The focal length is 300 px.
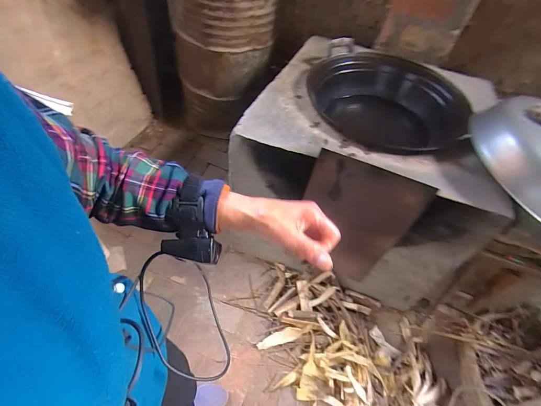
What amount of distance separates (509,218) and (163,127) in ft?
5.912

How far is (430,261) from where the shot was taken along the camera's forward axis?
1037mm

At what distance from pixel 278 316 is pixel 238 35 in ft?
4.197

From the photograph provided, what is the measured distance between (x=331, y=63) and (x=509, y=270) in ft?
3.320

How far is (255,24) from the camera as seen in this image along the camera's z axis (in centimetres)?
139.4

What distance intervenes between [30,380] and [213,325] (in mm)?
1188

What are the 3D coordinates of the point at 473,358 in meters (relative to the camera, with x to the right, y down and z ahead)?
(0.710, 0.545, 1.042)

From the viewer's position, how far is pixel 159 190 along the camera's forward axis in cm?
35.1

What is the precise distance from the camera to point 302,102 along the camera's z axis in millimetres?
1071

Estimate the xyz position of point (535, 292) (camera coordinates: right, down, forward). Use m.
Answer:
(0.980, 0.330, 1.101)

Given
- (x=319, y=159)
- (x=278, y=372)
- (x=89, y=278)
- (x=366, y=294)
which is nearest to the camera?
(x=89, y=278)

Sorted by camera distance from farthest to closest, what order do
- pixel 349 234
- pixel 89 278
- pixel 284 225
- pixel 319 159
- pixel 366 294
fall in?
pixel 366 294 → pixel 349 234 → pixel 319 159 → pixel 284 225 → pixel 89 278

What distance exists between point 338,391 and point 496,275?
2.311ft

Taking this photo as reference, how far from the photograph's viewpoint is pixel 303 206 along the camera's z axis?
36.5cm

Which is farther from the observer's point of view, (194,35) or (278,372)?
(194,35)

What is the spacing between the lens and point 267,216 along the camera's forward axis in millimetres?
347

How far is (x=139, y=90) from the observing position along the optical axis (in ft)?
5.756

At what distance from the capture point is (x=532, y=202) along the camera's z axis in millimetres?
814

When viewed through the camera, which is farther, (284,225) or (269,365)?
(269,365)

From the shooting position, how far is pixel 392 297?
127.1cm

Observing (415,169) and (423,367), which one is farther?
(423,367)

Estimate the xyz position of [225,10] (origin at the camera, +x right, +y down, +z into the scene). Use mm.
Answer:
(-194, -837, 1292)

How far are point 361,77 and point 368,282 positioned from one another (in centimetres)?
86.9
